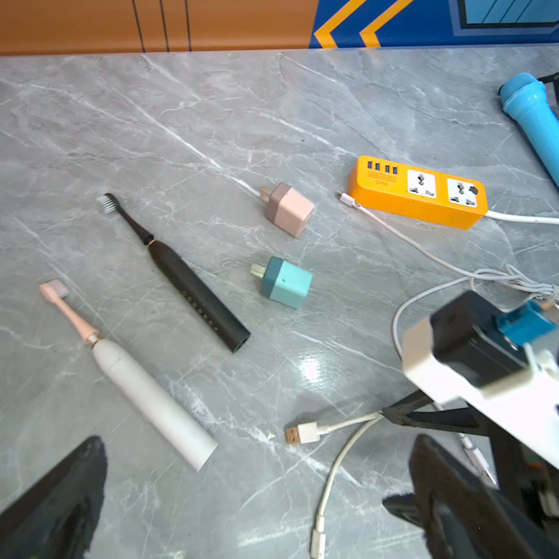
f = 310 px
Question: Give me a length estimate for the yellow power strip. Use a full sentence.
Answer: The estimated length of the yellow power strip is 16.6 cm.

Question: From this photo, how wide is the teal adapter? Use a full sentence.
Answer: The teal adapter is roughly 3.9 cm across.

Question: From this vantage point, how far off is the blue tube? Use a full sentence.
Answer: The range from the camera to the blue tube is 45.6 cm.

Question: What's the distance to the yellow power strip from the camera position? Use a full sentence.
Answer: Measured from the camera, the yellow power strip is 37.0 cm away.

